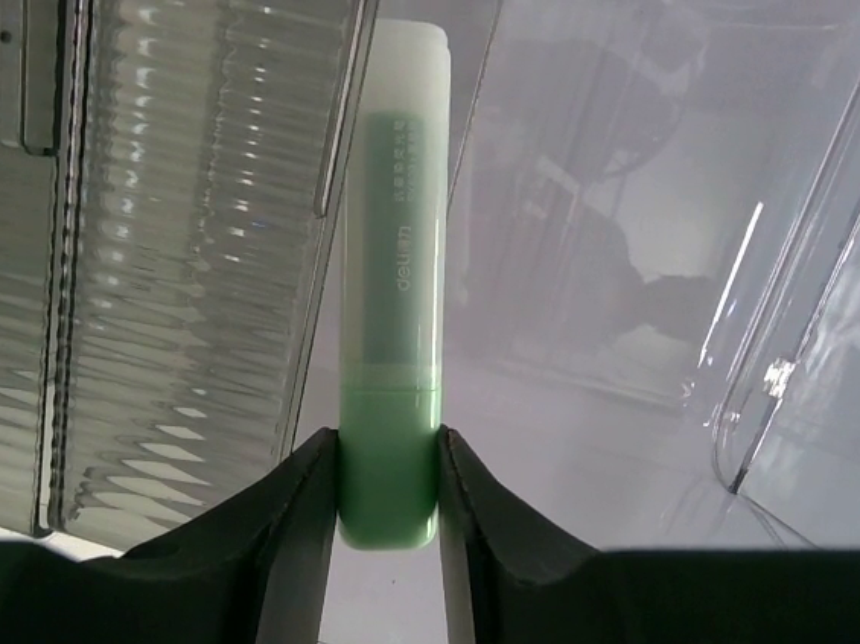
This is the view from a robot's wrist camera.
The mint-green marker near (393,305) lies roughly 0.036 meters from the fingertips.
